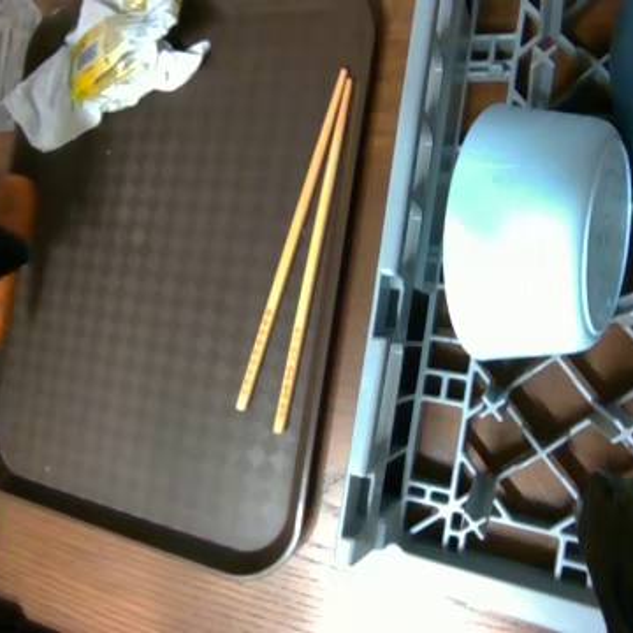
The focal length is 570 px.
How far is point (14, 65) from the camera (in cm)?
46.9
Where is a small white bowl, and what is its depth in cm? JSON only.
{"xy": [538, 196], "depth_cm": 21.0}
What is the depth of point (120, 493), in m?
0.43
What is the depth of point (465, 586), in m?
0.32
